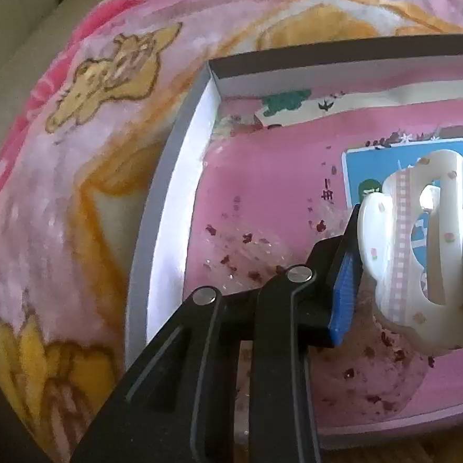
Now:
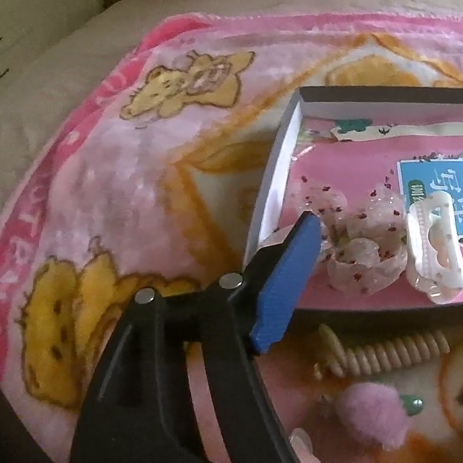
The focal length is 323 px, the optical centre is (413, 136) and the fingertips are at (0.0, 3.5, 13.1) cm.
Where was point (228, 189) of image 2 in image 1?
[132, 217]
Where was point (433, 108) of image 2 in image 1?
[395, 65]
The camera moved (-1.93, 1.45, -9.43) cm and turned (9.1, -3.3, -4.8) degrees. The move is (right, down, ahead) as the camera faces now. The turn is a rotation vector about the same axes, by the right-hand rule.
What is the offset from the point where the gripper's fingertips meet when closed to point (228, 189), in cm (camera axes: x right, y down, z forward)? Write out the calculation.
Same point in image 1: (132, 217)
Lens distortion: too large to triangulate
Estimated depth ≈ 23.6 cm
Right of the camera ≈ -15.5 cm
Down from the camera ≈ 4.4 cm
Offset = (right, down, depth) − fingertips = (-15.5, 4.4, 23.6) − (0.0, 3.5, 13.1) = (-15.5, 0.9, 10.5) cm
Between the fingers? no
